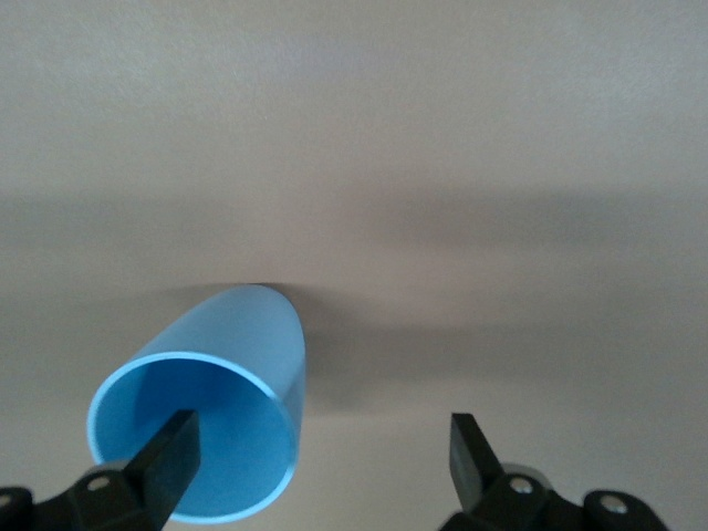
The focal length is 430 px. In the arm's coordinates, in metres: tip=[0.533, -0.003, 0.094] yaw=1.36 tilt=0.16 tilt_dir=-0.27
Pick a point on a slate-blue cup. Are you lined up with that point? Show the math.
Slate-blue cup: at (227, 362)
Going straight down, the gripper lands at: (338, 322)
Error right in the picture: about -0.034 m
Error up in the picture: about 0.030 m (as if seen from straight overhead; perspective puts the point's pixel below the landing spot)
Picture right, in the arm's axes = (cos(yaw), sin(yaw)) = (cos(1.36), sin(1.36)) = (0.209, 0.978)
Picture up, in the arm's axes = (-sin(yaw), cos(yaw)) = (-0.978, 0.209)
Move = error right * picture right + error up * picture up = -0.034 * (0.209, 0.978) + 0.030 * (-0.978, 0.209) = (-0.036, -0.027) m
New position = tip + move = (0.533, -0.003) + (-0.036, -0.027) = (0.497, -0.030) m
Distance to move = sqrt((-0.036)^2 + (-0.027)^2) = 0.045 m
Lined up (within 0.02 m)? 0.045 >= 0.02, so no
